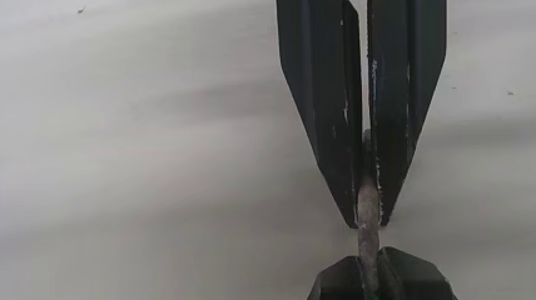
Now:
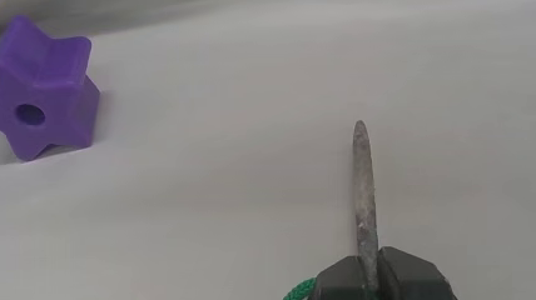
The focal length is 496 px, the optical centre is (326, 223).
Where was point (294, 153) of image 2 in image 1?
[205, 255]
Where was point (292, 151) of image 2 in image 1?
[202, 254]
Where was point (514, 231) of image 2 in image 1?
out of view
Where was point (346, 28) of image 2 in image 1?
[250, 99]
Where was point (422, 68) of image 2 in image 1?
hidden
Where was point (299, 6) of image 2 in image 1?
[199, 78]
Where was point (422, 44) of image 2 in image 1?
hidden
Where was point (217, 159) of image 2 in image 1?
[117, 271]
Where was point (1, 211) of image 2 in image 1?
out of view
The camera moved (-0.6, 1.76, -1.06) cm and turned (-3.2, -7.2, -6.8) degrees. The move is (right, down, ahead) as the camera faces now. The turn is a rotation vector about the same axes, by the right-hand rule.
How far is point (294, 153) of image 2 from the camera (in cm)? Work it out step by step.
In image 1: (205, 255)
Lens distortion: small
Without the rotation = (205, 255) rotated by (3.2, 7.2, 6.8) degrees = (268, 216)
Disparity in y = 216 − 153 = 63 px
Pixels from centre = 216 − 223 = -7 px
Depth = (focal length × move down − pixels from centre × move ahead) / disparity = (496 × 1.76 − (-7) × (-1.06)) / 63 = (872.96 − 7.42) / 63 = 865.54 / 63 = 13.7 cm
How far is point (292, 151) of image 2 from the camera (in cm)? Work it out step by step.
In image 1: (202, 254)
Lens distortion: small
Without the rotation = (202, 254) rotated by (3.2, 7.2, 6.8) degrees = (265, 215)
Disparity in y = 215 − 151 = 64 px
Pixels from centre = 215 − 223 = -8 px
Depth = (focal length × move down − pixels from centre × move ahead) / disparity = (496 × 1.76 − (-8) × (-1.06)) / 64 = (872.96 − 8.48) / 64 = 864.48 / 64 = 13.5 cm
